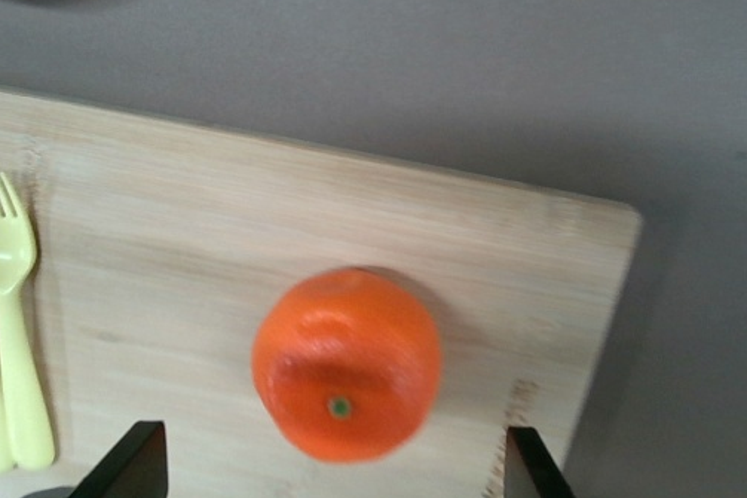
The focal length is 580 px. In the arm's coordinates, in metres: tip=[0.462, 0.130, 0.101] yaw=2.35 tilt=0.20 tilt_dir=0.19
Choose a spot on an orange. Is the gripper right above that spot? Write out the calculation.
Orange: at (346, 348)
Spot straight below the gripper: (357, 381)
Gap right in the image ≈ -0.004 m
Gap up in the image ≈ 0.012 m
Image right, in the arm's axes = (cos(yaw), sin(yaw)) = (cos(2.35), sin(2.35)) = (-0.703, 0.711)
Image up, in the arm's axes = (-sin(yaw), cos(yaw)) = (-0.711, -0.703)
Move = gap right × image right + gap up × image up = -0.004 × (-0.703, 0.711) + 0.012 × (-0.711, -0.703) = (-0.006, -0.011) m
Goal = tip + move = (0.462, 0.130) + (-0.006, -0.011) = (0.456, 0.119) m
Distance to move = √((-0.006)² + (-0.011)²) = 0.013 m
Lined up (within 0.02 m)? 0.013 < 0.02, so yes
